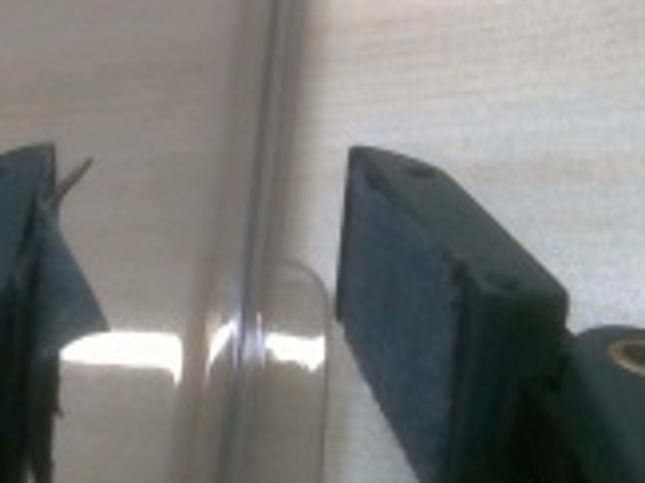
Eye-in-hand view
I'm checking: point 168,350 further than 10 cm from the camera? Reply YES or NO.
YES
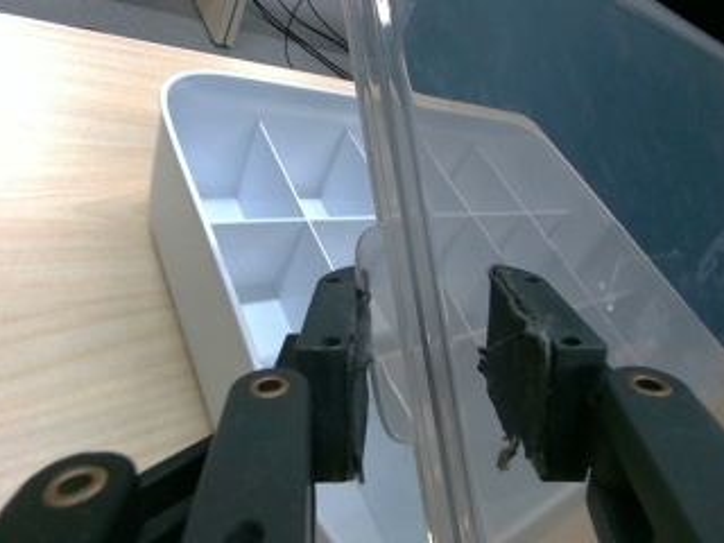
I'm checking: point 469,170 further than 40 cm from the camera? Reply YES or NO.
NO
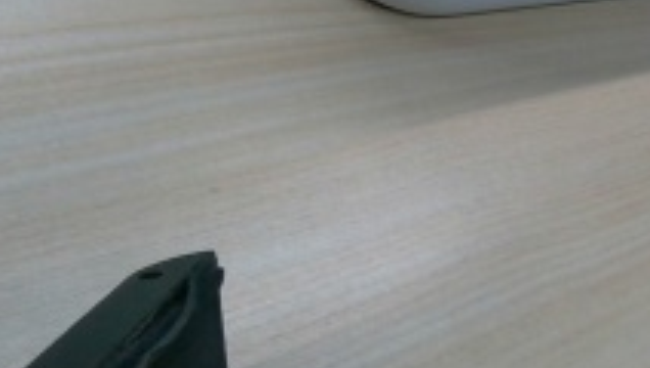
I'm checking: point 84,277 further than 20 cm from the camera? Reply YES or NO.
NO
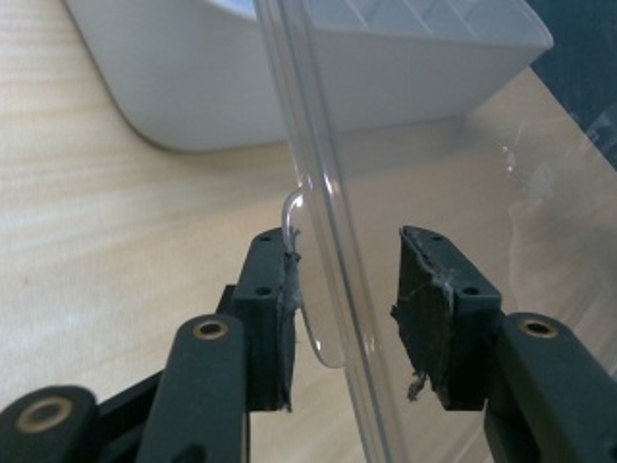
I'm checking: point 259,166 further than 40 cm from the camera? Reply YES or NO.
NO
